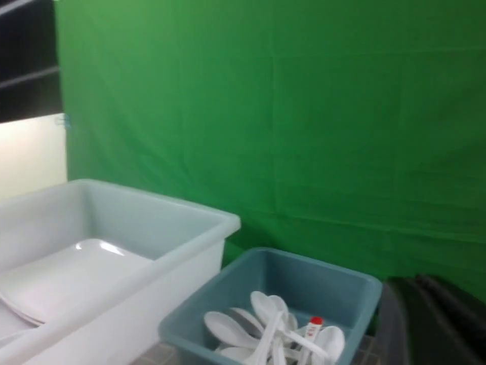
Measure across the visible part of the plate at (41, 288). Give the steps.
Real size ≈ 24.3 cm
Opposite edges: (6, 304), (134, 253)
Size in pixels = √((134 − 6)² + (304 − 253)²) = 138 px
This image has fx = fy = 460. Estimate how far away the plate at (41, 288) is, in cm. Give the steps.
Depth = focal length × real size / size in pixels = 460 × 24.3 / 138 = 81.0 cm
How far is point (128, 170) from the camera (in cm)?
91.7
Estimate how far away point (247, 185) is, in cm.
78.5
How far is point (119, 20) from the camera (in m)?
0.827
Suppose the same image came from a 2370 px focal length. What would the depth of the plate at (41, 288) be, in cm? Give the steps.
Depth = focal length × real size / size in pixels = 2370 × 24.3 / 138 = 417.3 cm
